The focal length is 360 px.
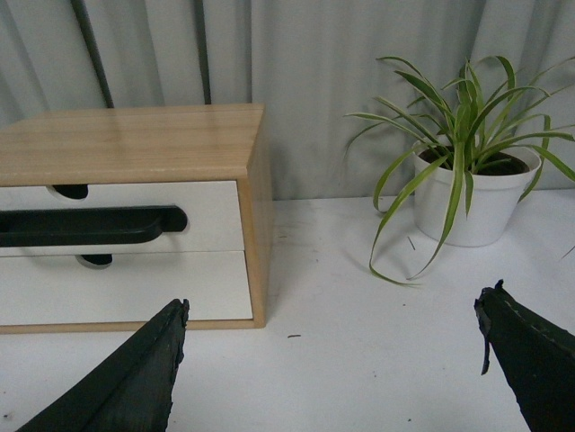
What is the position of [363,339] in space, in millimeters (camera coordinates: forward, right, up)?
(421, 89, -141)

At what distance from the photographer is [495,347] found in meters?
0.097

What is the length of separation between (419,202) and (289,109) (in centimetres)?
27.2

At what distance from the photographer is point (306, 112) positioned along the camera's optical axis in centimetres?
62.5

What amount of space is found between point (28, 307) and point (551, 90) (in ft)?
2.685

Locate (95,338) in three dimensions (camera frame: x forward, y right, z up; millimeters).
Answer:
(435, -236, -145)

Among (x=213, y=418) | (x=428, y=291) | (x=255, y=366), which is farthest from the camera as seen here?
(x=428, y=291)

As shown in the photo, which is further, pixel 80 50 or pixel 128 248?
pixel 80 50

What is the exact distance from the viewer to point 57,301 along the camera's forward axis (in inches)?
16.28

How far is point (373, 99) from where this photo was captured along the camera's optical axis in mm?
610

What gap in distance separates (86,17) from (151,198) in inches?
15.31

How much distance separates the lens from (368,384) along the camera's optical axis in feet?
1.216

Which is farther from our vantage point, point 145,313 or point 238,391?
point 145,313

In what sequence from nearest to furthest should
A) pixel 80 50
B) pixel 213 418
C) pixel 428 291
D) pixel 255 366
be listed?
pixel 213 418
pixel 255 366
pixel 428 291
pixel 80 50

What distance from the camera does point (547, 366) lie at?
78mm

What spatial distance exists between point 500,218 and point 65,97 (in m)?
0.724

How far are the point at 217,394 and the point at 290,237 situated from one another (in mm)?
303

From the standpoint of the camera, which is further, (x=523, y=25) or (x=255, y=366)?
(x=523, y=25)

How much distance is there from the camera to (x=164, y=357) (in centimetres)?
8.7

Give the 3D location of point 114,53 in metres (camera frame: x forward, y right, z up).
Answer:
(0.552, -0.270, 0.259)

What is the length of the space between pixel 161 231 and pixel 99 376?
0.283m

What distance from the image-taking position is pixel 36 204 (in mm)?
346

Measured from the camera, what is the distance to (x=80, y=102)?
59.4 cm
